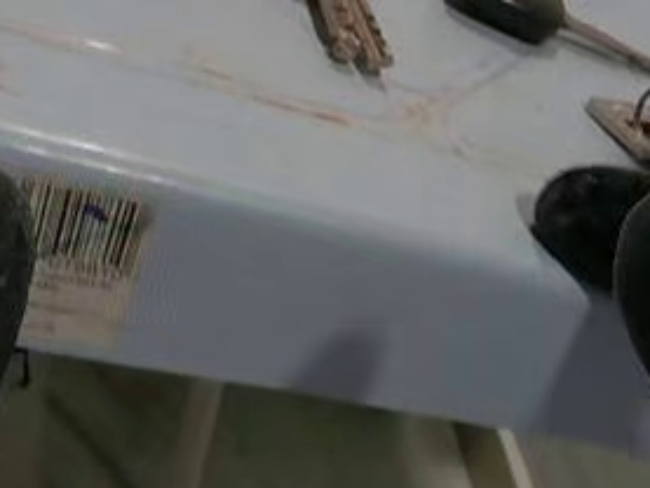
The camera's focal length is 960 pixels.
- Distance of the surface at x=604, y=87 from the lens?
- 0.255 meters
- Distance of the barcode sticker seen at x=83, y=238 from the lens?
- 0.159 meters
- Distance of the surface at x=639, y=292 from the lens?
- 0.102 meters
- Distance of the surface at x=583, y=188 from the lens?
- 0.181 meters
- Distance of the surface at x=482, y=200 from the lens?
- 0.189 meters
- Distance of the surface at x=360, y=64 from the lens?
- 0.215 meters
